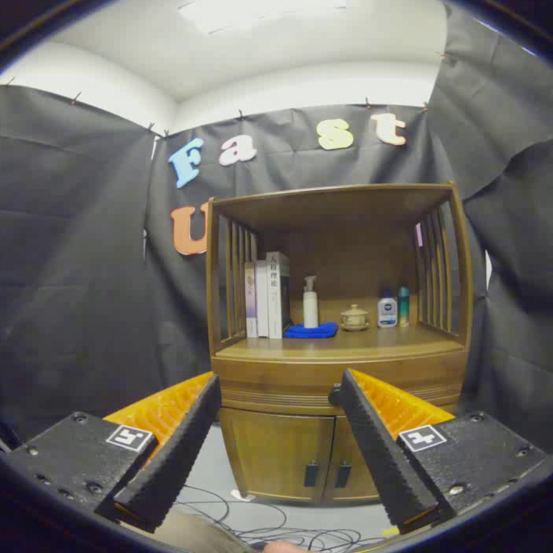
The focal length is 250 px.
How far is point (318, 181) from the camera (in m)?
1.226
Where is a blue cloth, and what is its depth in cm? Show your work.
Position in the image: (299, 332)
Edges: (284, 332), (336, 329)
Size in pixels = √((336 - 284)² + (332 - 329)²) = 52 px
Actual size ≈ 18.2 cm
Depth = focal length · actual size / size in pixels = 250 · 18.2 / 52 = 87.5 cm
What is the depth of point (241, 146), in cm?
136.3
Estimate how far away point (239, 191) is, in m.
1.315
